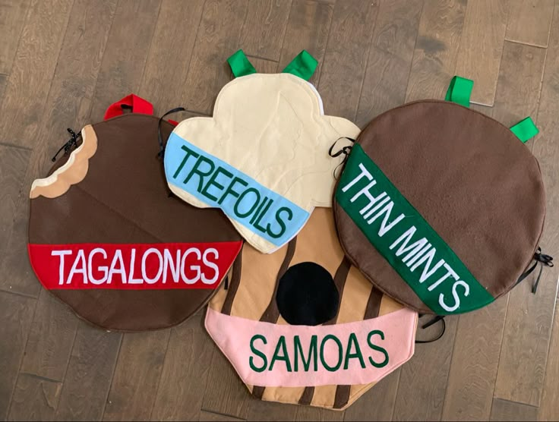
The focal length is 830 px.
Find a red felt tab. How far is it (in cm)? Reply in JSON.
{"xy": [133, 264], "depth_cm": 214.7}
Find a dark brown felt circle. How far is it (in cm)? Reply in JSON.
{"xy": [127, 218], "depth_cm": 215.9}
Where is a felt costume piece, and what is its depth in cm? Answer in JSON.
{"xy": [440, 205], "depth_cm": 208.7}
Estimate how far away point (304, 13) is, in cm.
226.6
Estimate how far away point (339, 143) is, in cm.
214.5
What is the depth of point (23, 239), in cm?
221.6
